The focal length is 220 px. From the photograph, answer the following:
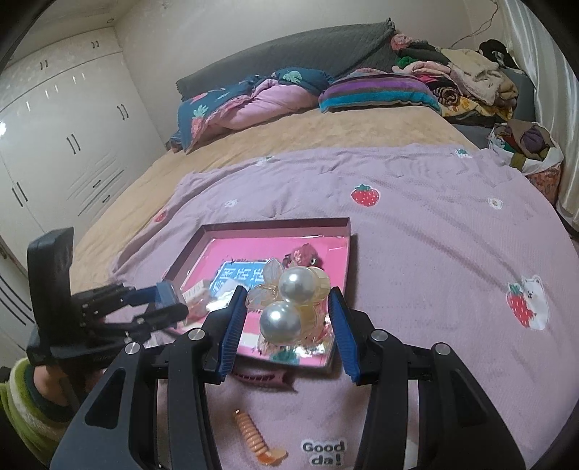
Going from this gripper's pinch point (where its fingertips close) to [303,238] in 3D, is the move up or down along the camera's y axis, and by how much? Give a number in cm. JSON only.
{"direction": "up", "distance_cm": 3.5}

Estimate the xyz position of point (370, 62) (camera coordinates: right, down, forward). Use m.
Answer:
(0.679, -1.432, 1.296)

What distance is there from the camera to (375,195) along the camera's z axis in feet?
1.311

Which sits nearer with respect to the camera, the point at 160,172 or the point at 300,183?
the point at 300,183

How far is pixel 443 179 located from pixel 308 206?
30.2cm

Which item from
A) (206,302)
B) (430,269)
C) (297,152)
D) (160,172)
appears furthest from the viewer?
(160,172)

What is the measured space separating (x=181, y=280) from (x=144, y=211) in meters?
0.572

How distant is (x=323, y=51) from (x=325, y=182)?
166.2 cm

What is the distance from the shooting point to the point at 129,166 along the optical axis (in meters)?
1.996

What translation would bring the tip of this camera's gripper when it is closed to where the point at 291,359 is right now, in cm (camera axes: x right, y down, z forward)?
(0.4, 10.7, 10.6)

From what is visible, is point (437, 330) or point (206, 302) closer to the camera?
point (437, 330)

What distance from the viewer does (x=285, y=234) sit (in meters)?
0.392

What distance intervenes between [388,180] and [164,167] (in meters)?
1.326

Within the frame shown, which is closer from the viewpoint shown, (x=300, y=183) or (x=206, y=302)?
(x=206, y=302)

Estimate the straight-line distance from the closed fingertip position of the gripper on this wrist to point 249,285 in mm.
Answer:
214

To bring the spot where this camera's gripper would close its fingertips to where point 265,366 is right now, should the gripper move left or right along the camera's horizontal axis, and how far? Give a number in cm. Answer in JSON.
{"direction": "left", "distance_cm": 2.7}

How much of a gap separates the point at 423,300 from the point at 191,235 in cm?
47.6

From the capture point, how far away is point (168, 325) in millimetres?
171

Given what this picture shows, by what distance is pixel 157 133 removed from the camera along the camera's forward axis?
2.336 m

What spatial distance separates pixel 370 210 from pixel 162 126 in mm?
2941

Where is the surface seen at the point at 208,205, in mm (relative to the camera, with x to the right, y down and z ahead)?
(-205, -84, 552)

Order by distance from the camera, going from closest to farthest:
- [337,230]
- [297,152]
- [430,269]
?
[430,269] < [337,230] < [297,152]

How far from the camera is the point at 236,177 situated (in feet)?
2.055

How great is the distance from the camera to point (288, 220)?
37.5 centimetres

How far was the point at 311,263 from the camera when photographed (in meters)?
0.310

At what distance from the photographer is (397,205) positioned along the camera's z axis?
14.20 inches

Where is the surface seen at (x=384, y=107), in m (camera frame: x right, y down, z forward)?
(0.468, -0.628, 0.865)
